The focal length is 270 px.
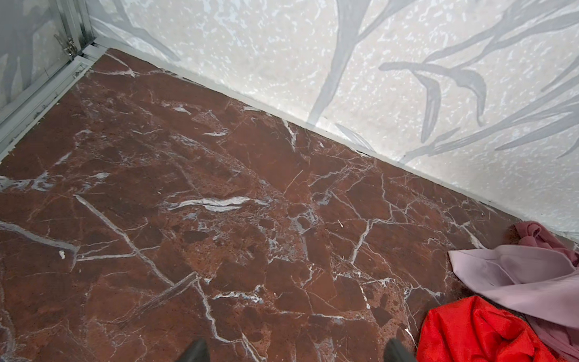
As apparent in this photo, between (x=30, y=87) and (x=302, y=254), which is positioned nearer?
(x=302, y=254)

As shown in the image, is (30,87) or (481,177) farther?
(481,177)

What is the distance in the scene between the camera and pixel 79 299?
25.4cm

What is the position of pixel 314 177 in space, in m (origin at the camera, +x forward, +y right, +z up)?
(0.431, 0.041, 0.004)

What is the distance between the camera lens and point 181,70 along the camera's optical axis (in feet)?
1.524

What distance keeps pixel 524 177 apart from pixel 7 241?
794 millimetres

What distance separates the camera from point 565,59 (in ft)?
1.241

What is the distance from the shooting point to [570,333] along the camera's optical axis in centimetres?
38.4

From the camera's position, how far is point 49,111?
34.6 cm

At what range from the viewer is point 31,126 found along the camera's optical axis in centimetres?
32.8

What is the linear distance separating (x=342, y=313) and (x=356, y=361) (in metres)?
0.051

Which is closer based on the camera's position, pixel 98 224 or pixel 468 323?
pixel 98 224

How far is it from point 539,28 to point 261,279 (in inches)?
18.53

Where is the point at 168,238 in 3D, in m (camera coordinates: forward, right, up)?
(0.309, -0.136, -0.062)

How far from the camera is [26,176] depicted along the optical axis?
0.977ft

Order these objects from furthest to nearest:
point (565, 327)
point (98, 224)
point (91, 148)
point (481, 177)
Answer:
point (481, 177)
point (565, 327)
point (91, 148)
point (98, 224)

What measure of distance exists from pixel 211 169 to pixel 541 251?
544 mm

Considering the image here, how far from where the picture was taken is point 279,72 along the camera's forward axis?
46.4cm

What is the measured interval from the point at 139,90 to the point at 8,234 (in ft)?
0.742

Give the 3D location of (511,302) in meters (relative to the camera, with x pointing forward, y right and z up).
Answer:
(0.376, 0.328, -0.168)

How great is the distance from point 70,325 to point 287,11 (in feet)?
1.380

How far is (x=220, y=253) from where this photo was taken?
0.319 metres

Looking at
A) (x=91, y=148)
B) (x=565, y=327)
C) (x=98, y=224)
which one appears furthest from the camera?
(x=565, y=327)
